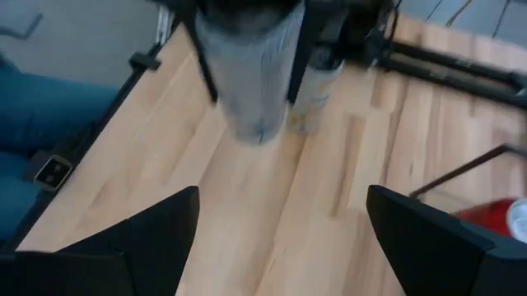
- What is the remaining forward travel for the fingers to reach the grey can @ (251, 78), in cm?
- 6.5cm.
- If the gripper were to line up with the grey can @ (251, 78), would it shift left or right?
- Left.
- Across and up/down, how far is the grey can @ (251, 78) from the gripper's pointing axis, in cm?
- Left: 1.6cm; up: 4.0cm.
